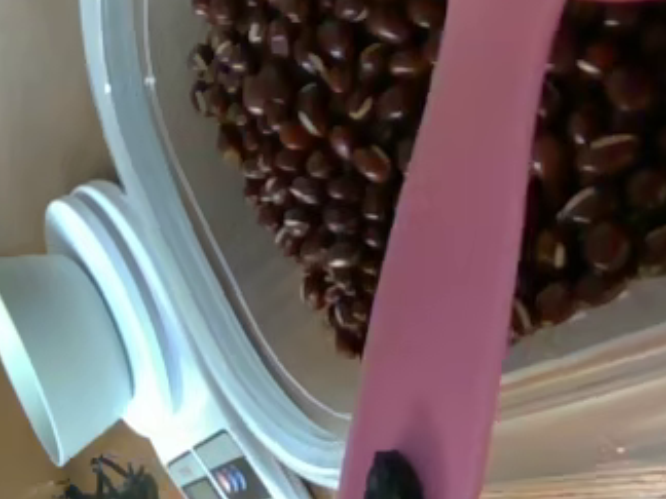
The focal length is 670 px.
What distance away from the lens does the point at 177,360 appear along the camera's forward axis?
0.322m

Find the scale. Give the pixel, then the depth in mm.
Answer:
(229, 485), 345 mm

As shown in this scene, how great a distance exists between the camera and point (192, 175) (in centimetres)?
14.8

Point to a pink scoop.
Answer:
[453, 270]

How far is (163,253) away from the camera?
0.144 meters

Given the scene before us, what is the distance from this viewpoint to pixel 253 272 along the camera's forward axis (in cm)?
14.4

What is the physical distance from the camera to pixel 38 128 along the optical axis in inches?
18.82

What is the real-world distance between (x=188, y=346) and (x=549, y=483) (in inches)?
7.17

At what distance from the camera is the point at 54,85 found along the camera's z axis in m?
0.411

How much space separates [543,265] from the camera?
96mm

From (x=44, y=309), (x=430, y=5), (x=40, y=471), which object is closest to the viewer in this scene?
(x=430, y=5)

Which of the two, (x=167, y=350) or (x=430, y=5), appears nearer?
(x=430, y=5)

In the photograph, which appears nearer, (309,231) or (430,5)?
(430,5)

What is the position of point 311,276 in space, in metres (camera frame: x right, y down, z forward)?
(-0.005, 0.006, 0.137)

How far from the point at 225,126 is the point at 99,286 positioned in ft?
0.722

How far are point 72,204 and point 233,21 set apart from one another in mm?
244

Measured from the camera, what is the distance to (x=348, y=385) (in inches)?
5.16

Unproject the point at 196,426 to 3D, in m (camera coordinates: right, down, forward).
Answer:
(-0.071, 0.092, 0.342)

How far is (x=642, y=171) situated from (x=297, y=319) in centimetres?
7.6
